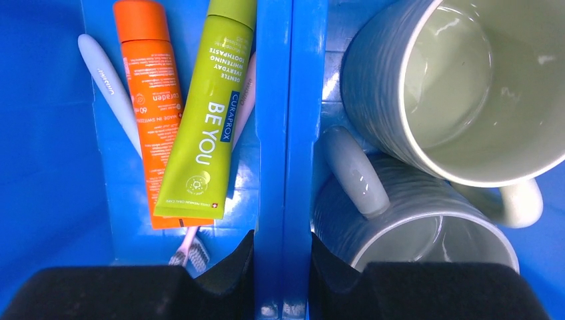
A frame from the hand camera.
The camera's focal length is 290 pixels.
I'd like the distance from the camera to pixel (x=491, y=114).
About 18.4 centimetres.
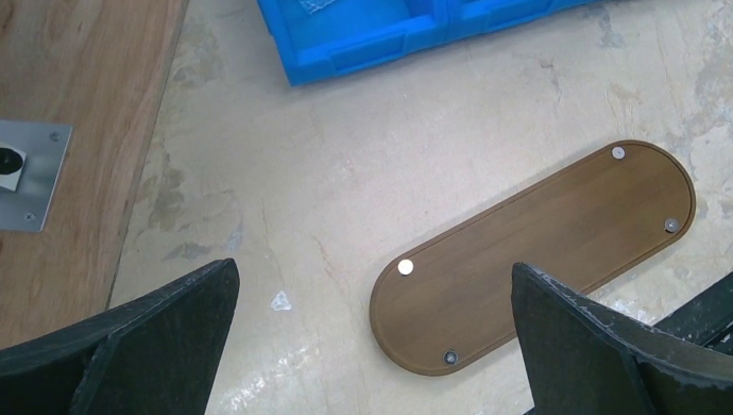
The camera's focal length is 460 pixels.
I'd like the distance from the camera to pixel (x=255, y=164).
About 43.4 centimetres.
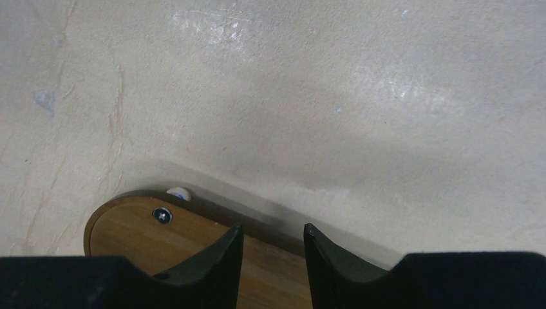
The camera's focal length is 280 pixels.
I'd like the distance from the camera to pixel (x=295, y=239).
About 19.0 centimetres.
